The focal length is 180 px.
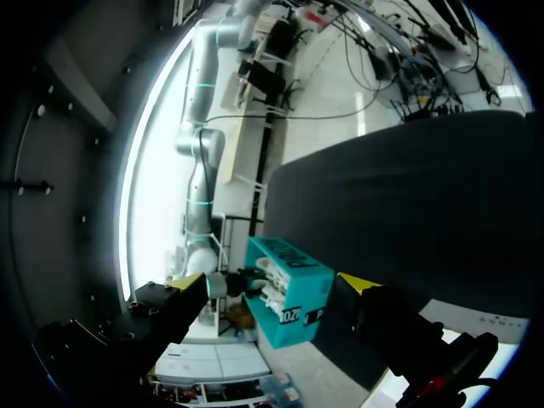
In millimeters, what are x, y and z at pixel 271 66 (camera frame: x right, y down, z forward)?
(-18, -3611, 3528)

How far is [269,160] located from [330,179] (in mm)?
2856

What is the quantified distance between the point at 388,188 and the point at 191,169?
3.121m

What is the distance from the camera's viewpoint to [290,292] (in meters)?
0.434

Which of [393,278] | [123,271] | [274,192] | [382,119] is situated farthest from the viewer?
[123,271]

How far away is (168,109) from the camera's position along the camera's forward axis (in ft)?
8.551

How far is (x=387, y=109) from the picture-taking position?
1.068 meters

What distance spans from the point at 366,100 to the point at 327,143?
2.159ft

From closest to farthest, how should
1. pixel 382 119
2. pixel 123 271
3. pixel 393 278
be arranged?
pixel 393 278
pixel 382 119
pixel 123 271

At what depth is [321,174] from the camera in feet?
2.033

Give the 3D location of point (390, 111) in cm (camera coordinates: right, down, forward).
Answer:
(93.4, -76.5, 103.8)

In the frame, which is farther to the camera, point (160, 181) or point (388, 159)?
point (160, 181)

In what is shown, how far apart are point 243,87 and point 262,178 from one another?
2015 mm

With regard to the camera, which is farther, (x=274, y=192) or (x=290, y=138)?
(x=290, y=138)

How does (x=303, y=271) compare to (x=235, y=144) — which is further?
(x=235, y=144)

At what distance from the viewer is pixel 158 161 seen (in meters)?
2.641

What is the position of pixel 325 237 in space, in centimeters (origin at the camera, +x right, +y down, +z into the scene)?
(17.3, 9.4, 55.8)

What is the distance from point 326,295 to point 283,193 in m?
0.538

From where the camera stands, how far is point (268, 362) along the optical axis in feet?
7.384

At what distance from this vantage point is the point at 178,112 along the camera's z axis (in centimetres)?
269.1

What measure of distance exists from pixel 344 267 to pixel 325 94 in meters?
2.142

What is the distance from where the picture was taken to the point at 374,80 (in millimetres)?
795

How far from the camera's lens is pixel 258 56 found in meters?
2.748
